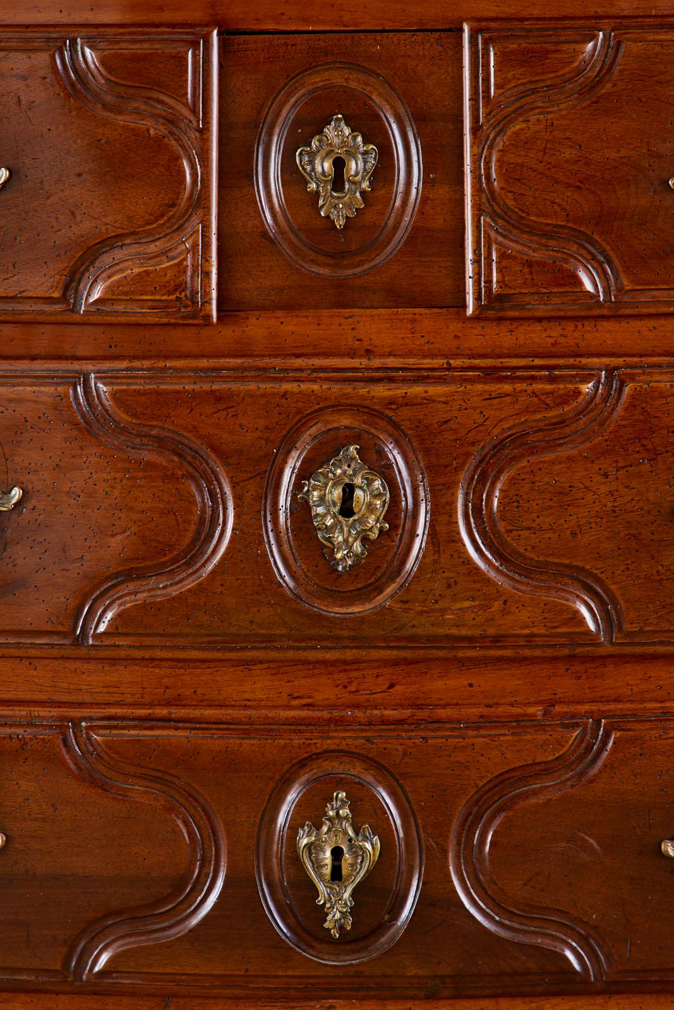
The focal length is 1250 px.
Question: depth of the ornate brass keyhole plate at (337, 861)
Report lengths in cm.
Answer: 81.9 centimetres.

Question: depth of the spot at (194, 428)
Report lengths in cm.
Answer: 82.5 centimetres.

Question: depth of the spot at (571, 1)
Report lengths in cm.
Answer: 81.8 centimetres.

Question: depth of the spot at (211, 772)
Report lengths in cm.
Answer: 82.6 centimetres.

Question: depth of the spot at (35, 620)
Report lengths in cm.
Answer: 82.3 centimetres.

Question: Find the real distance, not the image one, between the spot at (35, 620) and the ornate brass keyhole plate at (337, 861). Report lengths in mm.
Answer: 254 millimetres.

